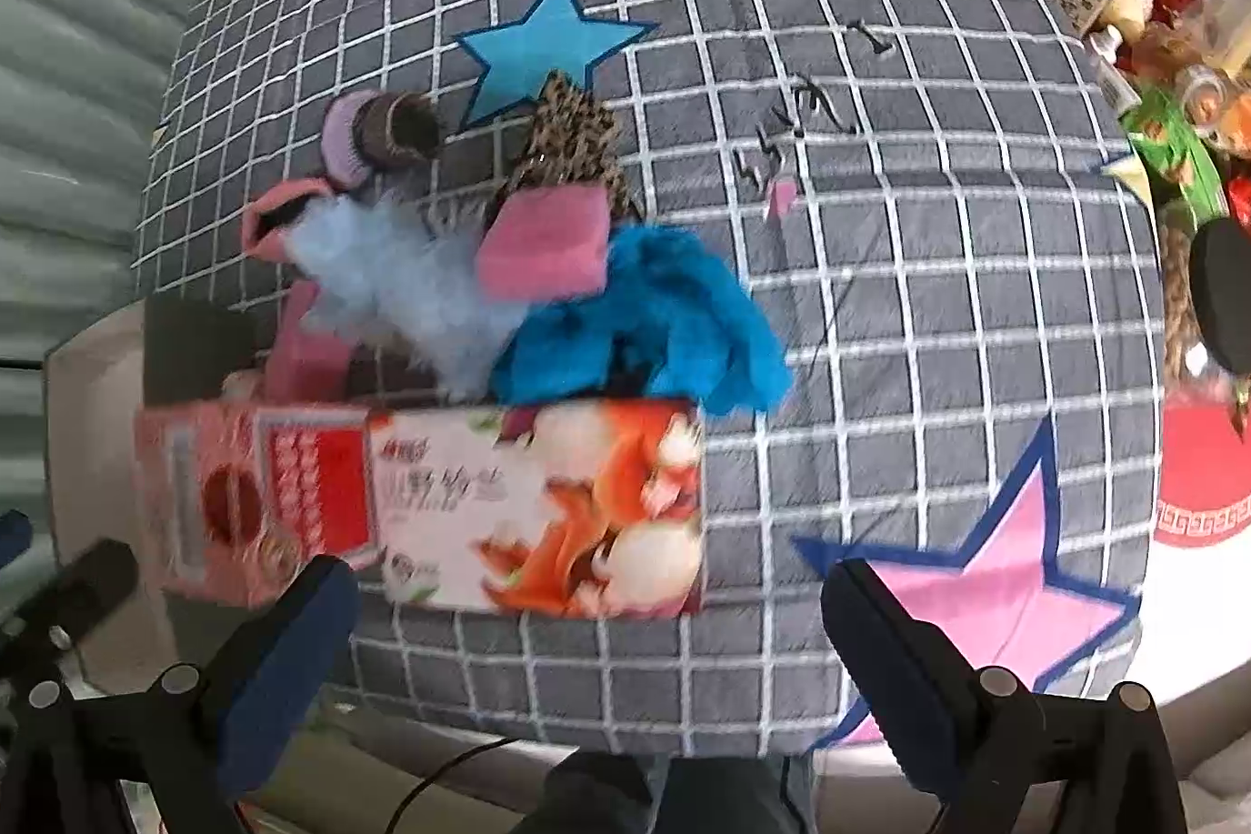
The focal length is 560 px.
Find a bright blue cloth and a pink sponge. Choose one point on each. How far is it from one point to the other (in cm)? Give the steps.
Bright blue cloth: at (655, 322), depth ~ 20.7 cm
Pink sponge: at (544, 241), depth ~ 19.4 cm
Offset across the image ~ 4.9 cm
Depth offset = 20.7 - 19.4 = 1.3 cm
Straight-line distance = sqrt(offset across the image**2 + depth offset**2) = sqrt(4.9**2 + 1.3**2) = 5.1 cm
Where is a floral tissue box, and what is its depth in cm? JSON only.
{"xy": [544, 505], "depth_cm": 22.0}
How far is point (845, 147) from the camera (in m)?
0.250
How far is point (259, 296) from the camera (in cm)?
34.1
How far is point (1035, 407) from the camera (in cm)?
22.3
